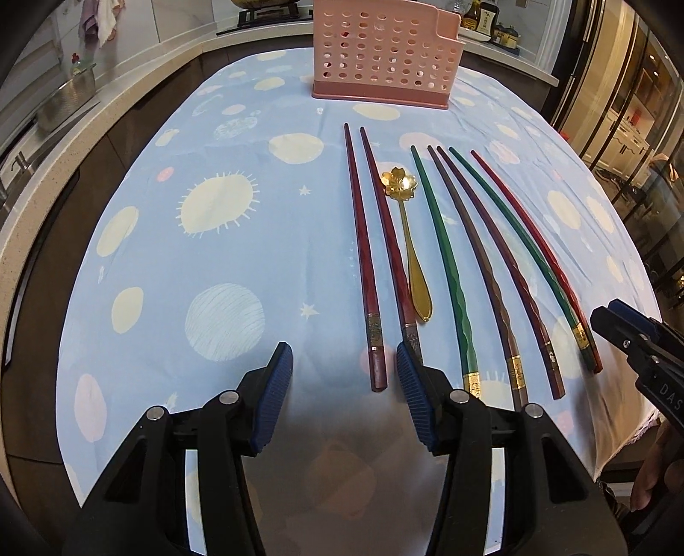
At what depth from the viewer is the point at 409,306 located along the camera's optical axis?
0.143 metres

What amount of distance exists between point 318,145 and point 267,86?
0.204 meters

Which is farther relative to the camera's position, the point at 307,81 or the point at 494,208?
the point at 307,81

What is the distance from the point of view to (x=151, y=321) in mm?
132

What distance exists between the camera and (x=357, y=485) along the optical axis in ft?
0.319

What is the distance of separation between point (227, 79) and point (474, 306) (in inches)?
19.82

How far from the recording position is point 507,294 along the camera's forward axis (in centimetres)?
15.0

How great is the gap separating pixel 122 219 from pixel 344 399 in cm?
23.6

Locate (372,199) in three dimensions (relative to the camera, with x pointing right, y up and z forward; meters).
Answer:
(0.022, 0.057, 0.185)

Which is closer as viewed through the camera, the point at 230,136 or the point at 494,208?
the point at 494,208

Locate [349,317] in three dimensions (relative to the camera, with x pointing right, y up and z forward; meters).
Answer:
(0.003, -0.021, 0.141)

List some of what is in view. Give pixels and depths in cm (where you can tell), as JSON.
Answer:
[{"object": "blue patterned tablecloth", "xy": [240, 273], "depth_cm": 15.1}, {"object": "pink perforated holder", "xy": [380, 51]}, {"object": "gold flower spoon", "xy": [410, 239], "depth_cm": 16.9}]

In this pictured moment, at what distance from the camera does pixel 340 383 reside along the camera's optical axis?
4.86 inches

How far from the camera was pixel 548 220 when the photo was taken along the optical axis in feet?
0.625

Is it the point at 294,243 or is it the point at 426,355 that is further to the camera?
the point at 294,243

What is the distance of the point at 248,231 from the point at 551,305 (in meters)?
0.223

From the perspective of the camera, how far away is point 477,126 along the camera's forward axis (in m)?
0.265

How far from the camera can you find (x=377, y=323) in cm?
13.8
